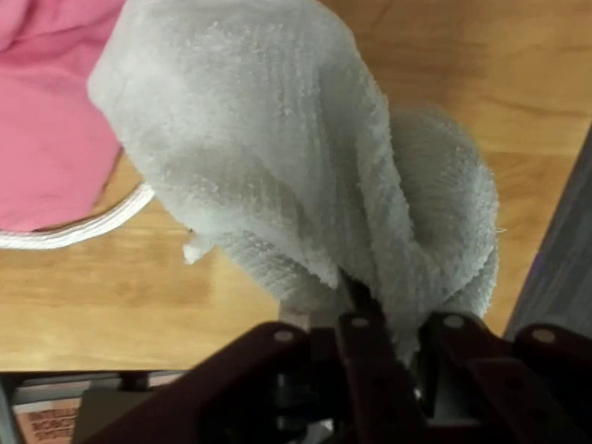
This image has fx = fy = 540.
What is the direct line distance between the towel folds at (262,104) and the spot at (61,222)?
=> ~28.8 cm
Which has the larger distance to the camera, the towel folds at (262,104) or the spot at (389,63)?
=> The spot at (389,63)
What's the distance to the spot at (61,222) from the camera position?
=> ~39.7 cm
